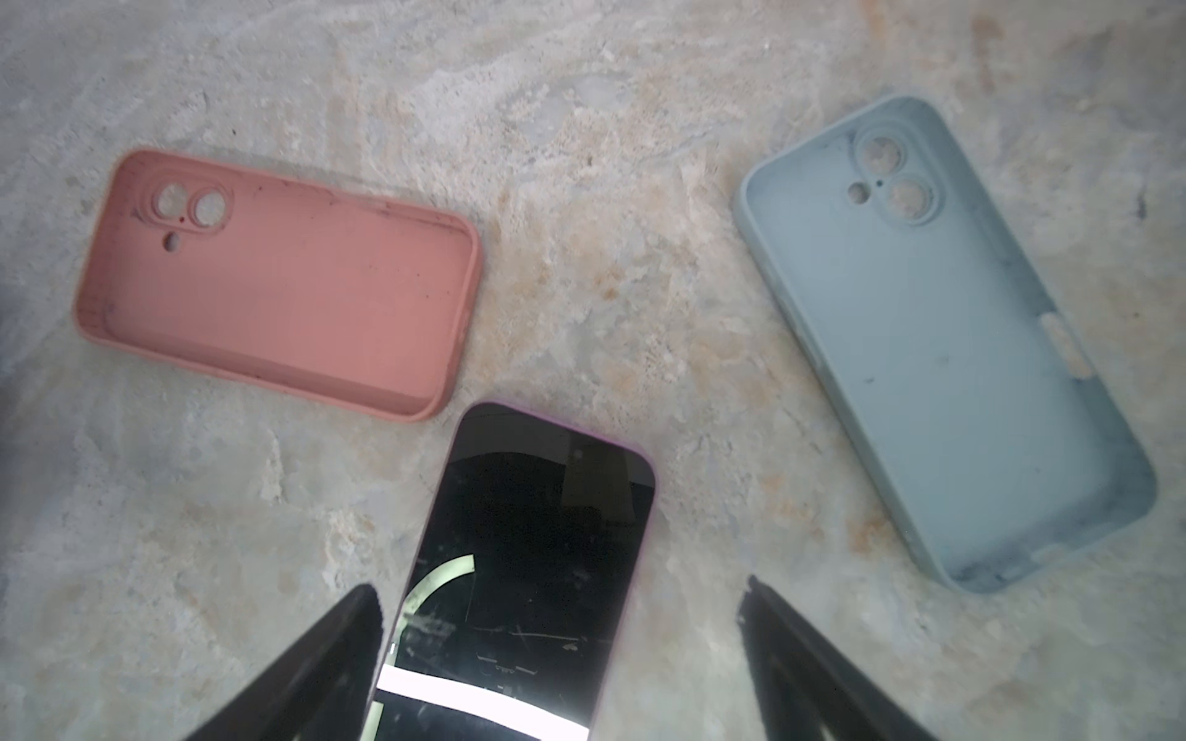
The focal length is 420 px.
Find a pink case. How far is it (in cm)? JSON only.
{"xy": [311, 297], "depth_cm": 16.3}
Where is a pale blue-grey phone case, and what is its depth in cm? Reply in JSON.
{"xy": [1002, 456], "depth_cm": 13.9}
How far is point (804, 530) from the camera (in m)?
0.142
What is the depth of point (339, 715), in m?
0.079
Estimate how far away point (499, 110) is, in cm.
16.8
